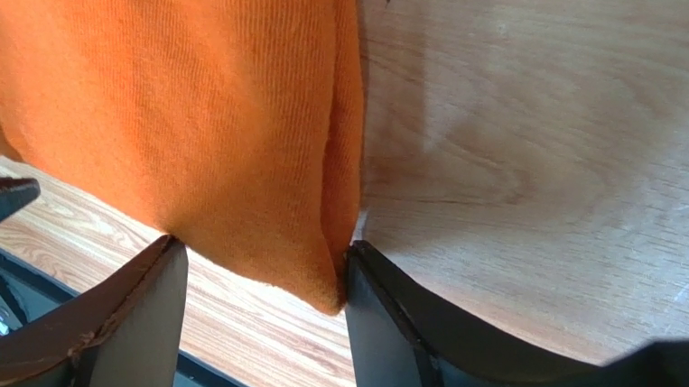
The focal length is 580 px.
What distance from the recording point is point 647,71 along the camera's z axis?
0.09 meters

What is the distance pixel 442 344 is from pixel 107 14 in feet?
0.33

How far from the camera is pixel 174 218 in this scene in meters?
0.15

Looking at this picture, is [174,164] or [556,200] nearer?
[556,200]

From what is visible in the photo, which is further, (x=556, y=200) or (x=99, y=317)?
(x=556, y=200)

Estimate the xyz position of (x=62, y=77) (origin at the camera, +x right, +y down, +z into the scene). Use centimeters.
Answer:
(-7.4, -3.0, 14.3)

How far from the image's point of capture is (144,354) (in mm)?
103

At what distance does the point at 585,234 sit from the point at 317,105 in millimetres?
57

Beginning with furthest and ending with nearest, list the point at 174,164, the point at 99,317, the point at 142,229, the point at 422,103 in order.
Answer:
the point at 142,229 > the point at 174,164 > the point at 422,103 > the point at 99,317

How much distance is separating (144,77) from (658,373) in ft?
0.39

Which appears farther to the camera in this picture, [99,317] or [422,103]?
[422,103]

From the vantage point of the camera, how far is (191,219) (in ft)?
0.48

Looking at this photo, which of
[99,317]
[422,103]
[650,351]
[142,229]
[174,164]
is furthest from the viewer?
[142,229]

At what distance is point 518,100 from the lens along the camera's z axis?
10.5 cm

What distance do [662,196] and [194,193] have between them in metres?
0.10

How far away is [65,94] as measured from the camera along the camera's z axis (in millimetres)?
146

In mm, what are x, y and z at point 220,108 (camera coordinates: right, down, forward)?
(-27, -19, 124)

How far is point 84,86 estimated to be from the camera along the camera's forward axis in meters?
0.14

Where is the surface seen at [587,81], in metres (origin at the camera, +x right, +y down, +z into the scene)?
(0.038, -0.018, 0.097)

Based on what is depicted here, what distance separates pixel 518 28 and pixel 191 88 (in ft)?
0.22

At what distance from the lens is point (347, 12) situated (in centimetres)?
10.5

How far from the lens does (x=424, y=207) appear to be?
0.13m

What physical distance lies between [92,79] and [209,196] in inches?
1.66
